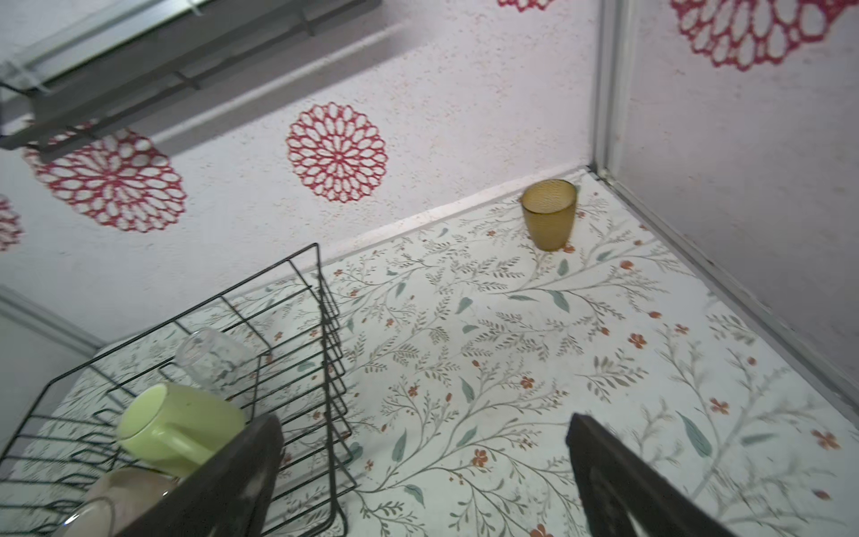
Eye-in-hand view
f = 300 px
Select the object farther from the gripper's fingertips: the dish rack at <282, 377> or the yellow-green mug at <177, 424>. The dish rack
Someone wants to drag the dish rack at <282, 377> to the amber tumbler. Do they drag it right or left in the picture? Right
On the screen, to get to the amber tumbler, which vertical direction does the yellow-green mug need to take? Up
